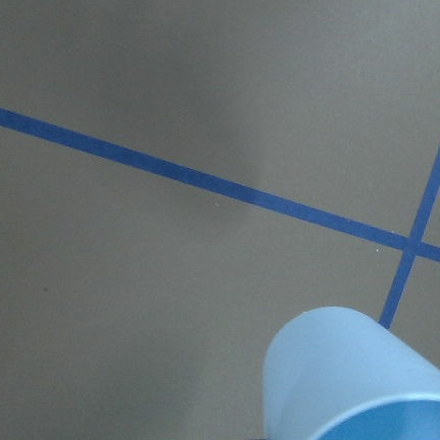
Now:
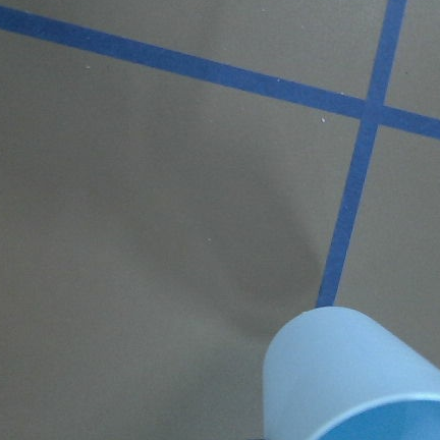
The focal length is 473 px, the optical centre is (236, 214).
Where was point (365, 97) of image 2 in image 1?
[408, 235]
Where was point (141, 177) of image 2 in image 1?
[243, 283]
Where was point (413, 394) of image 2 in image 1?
moved
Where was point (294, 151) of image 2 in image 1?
[354, 271]
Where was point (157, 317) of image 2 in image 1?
[242, 384]
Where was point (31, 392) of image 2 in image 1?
[144, 434]
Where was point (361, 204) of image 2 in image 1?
[397, 311]
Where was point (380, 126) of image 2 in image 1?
[417, 257]
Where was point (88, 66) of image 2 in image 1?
[216, 203]
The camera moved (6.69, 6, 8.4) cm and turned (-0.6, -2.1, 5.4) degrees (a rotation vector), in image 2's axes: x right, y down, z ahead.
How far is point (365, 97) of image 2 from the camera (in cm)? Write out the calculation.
Same point in image 1: (408, 235)
Lens distortion: small
Without the rotation = (408, 235) rotated by (0.6, 2.1, -5.4) degrees = (429, 213)
Disparity in y = 213 − 97 = 116 px
Pixels from centre = 213 − 214 = -1 px
Depth = (focal length × move down − pixels from centre × move ahead) ÷ disparity = (473 × 6 − (-1) × 8.4) ÷ 116 = (2838 − (-8.4)) ÷ 116 = 2846.4 ÷ 116 = 24.5 cm
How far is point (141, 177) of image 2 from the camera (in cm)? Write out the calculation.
Same point in image 1: (243, 283)
Lens distortion: small
Without the rotation = (243, 283) rotated by (0.6, 2.1, -5.4) degrees = (267, 276)
Disparity in x = 267 − 141 = 126 px
Pixels from centre = 267 − 236 = 31 px
Depth = (focal length × move right − pixels from centre × move ahead) ÷ disparity = (473 × 6.69 − 31 × 8.4) ÷ 126 = (3164.37 − 260.4) ÷ 126 = 2903.97 ÷ 126 = 23.0 cm
